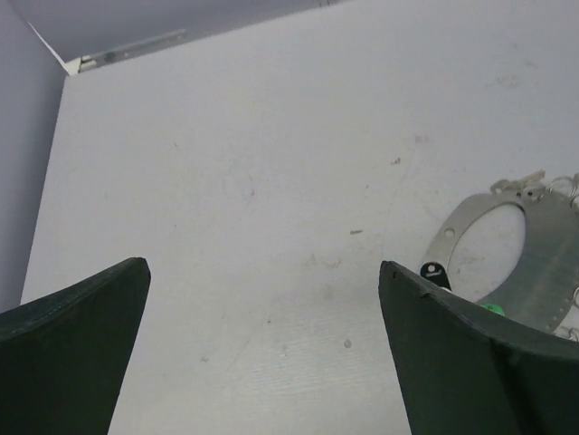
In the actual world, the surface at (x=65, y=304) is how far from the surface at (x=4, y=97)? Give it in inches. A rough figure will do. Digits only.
22
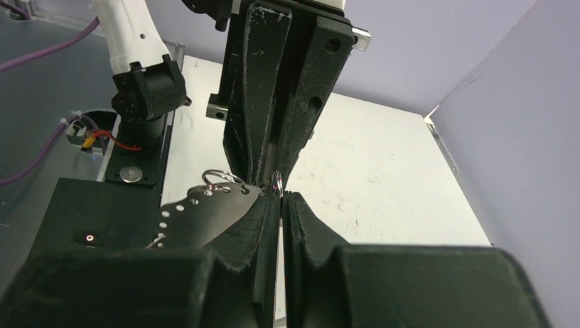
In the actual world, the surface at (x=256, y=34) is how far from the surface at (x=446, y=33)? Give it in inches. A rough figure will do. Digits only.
30
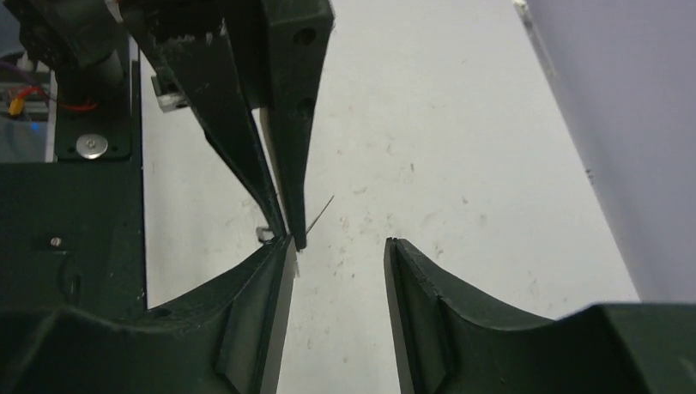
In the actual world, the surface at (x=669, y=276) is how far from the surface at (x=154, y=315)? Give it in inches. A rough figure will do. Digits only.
31
